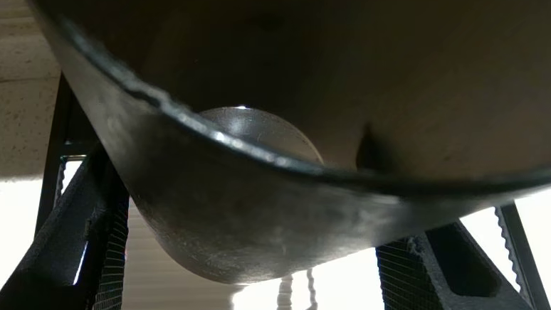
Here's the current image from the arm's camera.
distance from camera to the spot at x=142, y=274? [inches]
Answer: 9.3 inches
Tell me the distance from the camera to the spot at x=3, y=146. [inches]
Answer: 11.3 inches
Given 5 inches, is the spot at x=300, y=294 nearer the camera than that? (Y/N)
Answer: N
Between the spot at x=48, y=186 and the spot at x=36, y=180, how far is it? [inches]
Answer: 3.2 inches
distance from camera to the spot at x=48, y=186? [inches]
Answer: 8.2 inches
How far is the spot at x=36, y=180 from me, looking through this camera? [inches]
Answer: 10.9 inches
